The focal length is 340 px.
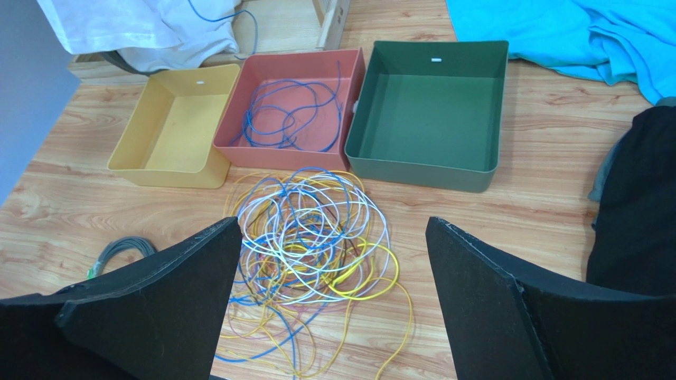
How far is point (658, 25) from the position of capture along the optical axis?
42.4 cm

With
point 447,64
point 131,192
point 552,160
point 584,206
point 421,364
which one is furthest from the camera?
point 131,192

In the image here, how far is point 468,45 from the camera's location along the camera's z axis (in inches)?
18.23

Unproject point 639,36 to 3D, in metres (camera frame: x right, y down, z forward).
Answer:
(0.384, -0.191, 0.423)

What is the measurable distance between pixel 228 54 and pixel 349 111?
28.2 cm

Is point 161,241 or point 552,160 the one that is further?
point 161,241

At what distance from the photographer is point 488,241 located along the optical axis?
40.2 cm

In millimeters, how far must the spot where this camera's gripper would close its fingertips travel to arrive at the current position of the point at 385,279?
285

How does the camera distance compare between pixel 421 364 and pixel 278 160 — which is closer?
pixel 421 364

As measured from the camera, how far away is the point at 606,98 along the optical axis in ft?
1.459

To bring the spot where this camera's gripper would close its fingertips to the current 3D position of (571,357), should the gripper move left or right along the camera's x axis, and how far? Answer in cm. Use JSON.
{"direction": "right", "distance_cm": 4.3}

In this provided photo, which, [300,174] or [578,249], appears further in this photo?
[300,174]

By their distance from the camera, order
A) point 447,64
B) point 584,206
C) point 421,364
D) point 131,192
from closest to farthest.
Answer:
point 421,364 < point 584,206 < point 447,64 < point 131,192

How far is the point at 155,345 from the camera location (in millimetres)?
80

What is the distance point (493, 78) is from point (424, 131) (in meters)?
0.133

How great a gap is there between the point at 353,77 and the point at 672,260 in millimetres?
404

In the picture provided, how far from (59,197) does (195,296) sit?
26.84 inches

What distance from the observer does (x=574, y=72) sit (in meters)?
0.462

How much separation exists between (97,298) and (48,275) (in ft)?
2.097

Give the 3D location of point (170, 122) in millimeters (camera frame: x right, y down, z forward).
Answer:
(-300, -123, 625)

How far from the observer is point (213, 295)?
0.381 ft

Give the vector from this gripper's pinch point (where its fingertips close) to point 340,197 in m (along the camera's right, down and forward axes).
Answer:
(0.011, -0.005, 0.325)

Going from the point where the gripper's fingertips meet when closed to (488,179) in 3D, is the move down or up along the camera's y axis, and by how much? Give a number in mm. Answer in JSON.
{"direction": "up", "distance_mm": 28}

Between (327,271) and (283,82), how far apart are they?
1.160 feet

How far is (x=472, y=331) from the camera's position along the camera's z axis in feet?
0.326

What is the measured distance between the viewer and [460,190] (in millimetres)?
433

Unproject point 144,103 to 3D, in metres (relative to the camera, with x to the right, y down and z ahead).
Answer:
(-0.329, -0.148, 0.589)
